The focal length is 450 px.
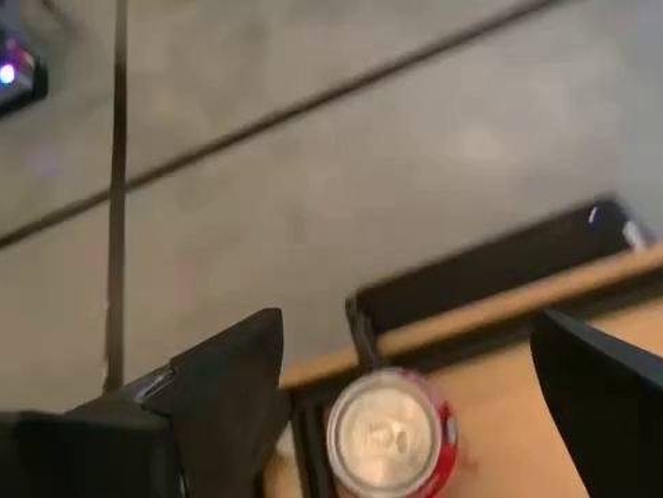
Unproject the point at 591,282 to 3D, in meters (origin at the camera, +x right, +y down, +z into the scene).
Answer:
(0.178, 0.023, 0.295)

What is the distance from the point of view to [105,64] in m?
2.239

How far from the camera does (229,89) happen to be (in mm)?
1844

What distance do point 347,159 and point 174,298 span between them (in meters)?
0.720

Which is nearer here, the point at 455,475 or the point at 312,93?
the point at 455,475

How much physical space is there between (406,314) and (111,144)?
172.0 cm

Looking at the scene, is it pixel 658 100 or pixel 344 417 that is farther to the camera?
pixel 658 100

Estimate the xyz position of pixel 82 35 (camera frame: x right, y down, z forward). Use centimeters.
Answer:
(-131.0, -112.4, 242.7)

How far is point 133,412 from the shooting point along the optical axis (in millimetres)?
63

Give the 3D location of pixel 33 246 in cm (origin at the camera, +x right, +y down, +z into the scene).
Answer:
(-119.6, -0.8, 185.3)

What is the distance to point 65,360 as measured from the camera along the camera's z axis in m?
1.531

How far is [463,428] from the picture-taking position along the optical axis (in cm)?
29.8

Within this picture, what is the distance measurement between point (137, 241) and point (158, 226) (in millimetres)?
95

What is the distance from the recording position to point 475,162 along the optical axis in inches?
51.48

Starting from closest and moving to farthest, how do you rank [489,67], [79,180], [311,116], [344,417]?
[344,417], [489,67], [311,116], [79,180]

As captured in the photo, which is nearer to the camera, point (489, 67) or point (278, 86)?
point (489, 67)

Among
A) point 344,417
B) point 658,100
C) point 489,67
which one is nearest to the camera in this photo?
point 344,417

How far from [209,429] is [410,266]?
1.187m

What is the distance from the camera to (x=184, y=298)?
1.463 m

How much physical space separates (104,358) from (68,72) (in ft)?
5.305

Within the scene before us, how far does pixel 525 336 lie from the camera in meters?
0.301

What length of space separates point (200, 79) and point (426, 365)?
191.2cm

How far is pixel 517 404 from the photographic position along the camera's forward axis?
0.958ft
